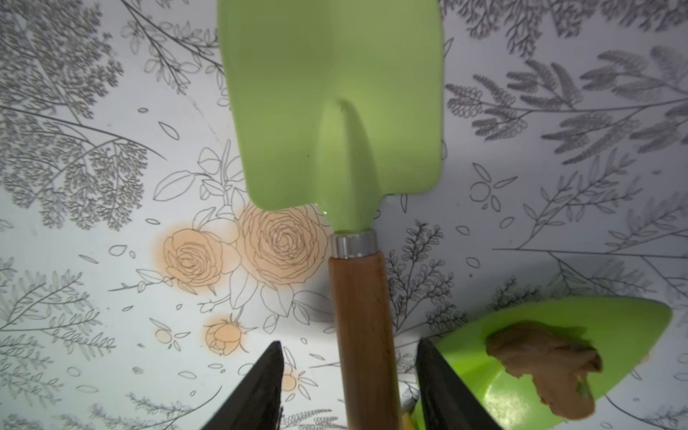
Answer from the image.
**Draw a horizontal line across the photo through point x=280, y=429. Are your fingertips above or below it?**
above

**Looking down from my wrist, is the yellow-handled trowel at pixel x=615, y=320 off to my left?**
no

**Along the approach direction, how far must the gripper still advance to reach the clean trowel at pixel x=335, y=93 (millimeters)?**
approximately 30 millimeters

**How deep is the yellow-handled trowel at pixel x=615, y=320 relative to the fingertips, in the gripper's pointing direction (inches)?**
approximately 0.2 inches

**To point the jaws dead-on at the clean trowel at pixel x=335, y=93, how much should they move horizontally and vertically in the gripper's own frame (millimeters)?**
left 5 millimeters, up 86 millimeters

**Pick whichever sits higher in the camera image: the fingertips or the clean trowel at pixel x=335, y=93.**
the clean trowel at pixel x=335, y=93

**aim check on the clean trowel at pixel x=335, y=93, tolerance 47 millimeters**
no

